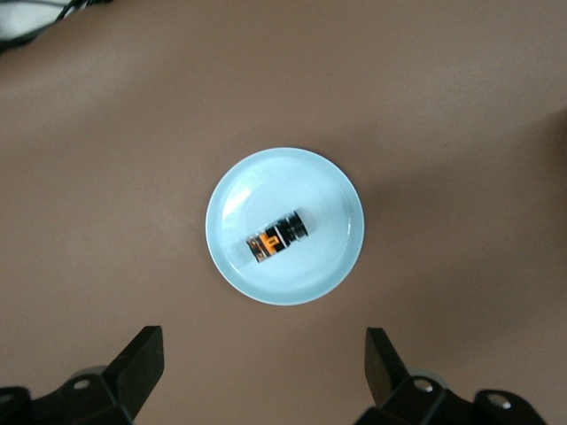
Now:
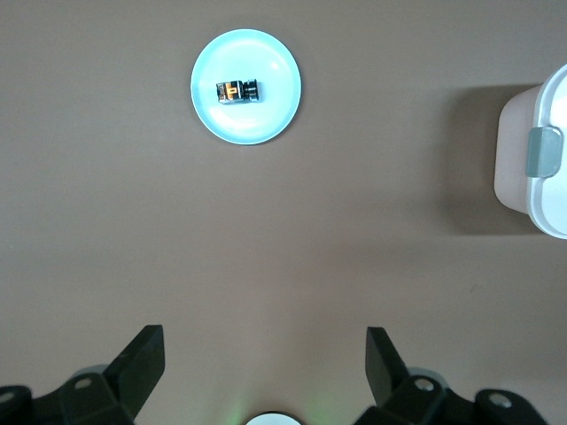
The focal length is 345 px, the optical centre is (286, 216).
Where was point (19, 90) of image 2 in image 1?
out of view
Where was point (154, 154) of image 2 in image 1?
[193, 354]
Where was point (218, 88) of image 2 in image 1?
[251, 245]
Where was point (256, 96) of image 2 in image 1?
[304, 232]
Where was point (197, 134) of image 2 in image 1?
[239, 306]
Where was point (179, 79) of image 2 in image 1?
[189, 246]
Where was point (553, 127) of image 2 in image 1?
out of view
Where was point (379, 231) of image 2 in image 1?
[525, 331]
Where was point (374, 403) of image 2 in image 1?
on the gripper
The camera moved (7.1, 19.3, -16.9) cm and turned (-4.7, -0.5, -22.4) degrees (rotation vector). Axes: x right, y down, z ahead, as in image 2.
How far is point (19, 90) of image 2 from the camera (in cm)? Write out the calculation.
Same point in image 1: out of view, so can't triangulate
Depth ≈ 60.2 cm
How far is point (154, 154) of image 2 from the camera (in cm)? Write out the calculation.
Same point in image 1: (193, 354)
Lens distortion: small
Without the rotation = (193, 354) rotated by (4.7, 0.5, 22.4) degrees = (159, 279)
Shift in y = 279 - 154 = 125 px
Pixels from centre = 279 - 216 = 63 px
Depth = (focal length × move down - pixels from centre × move ahead) / shift = (345 × 19.3 - 63 × (-16.9)) / 125 = (6658.5 - (-1064.7)) / 125 = 7723.2 / 125 = 61.8 cm
